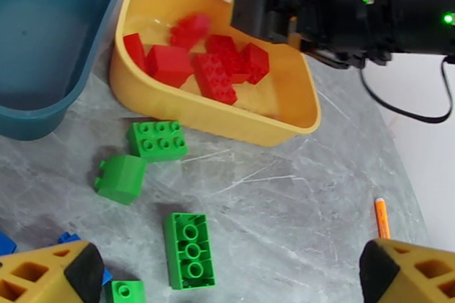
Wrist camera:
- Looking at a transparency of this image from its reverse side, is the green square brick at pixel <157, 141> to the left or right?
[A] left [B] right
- [B] right
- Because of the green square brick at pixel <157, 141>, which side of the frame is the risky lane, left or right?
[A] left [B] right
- [A] left
